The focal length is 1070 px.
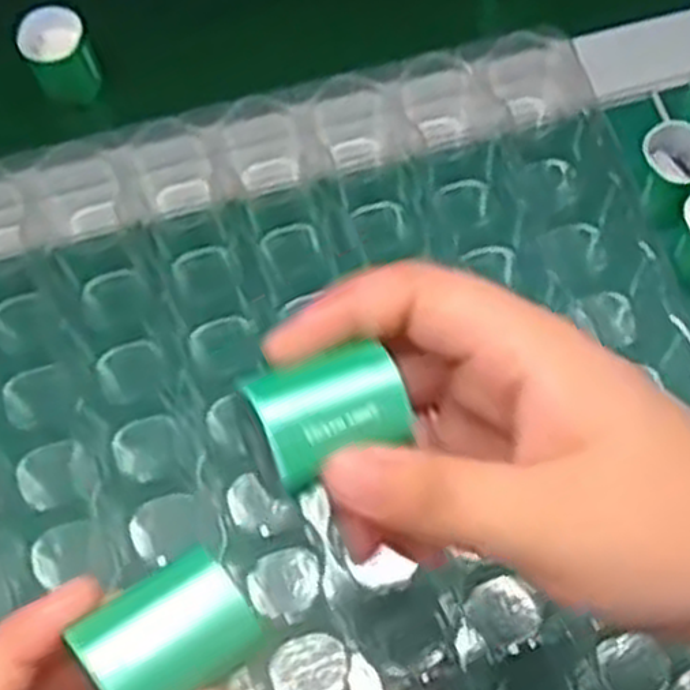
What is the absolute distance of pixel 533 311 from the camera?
26.1 centimetres

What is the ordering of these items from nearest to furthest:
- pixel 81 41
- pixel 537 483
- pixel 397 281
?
pixel 537 483 → pixel 397 281 → pixel 81 41

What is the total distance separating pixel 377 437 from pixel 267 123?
0.825ft

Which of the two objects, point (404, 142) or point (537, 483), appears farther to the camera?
point (404, 142)

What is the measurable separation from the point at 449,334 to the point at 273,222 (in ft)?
0.795

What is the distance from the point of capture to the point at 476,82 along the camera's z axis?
474mm

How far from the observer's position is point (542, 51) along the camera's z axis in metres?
0.477

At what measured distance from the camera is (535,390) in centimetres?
25.4

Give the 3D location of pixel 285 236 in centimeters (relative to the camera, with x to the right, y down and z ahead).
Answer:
(-2.6, -4.9, 49.6)

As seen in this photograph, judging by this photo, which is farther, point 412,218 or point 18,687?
point 412,218

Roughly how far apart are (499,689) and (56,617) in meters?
0.207

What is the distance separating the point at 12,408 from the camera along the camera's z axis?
469 mm

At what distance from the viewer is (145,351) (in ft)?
1.532

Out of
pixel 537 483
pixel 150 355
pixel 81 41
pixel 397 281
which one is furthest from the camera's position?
pixel 81 41

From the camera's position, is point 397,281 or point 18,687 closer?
point 18,687

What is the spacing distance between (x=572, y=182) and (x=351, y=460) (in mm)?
278

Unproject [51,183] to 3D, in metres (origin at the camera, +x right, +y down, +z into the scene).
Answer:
(-0.122, -0.067, 0.466)

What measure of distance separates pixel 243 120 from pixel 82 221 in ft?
0.297

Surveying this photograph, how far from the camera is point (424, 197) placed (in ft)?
1.598

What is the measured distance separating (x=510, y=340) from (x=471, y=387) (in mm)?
17

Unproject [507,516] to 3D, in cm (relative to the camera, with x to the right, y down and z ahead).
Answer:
(3.7, 3.9, 23.7)

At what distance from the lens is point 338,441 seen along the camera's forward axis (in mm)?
252

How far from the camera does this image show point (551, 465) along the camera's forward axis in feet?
0.784
